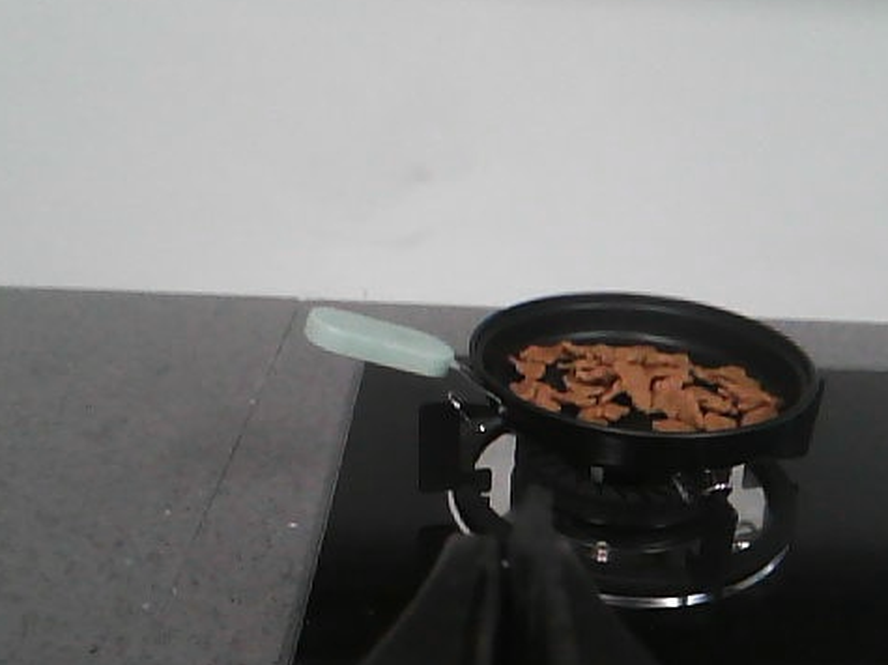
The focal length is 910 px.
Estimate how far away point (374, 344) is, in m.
0.382
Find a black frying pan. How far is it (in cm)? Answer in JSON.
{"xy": [642, 380], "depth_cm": 44.3}
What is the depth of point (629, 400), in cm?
43.5
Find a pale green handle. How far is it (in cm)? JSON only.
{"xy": [380, 340], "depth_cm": 38.2}
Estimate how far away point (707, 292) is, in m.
0.721
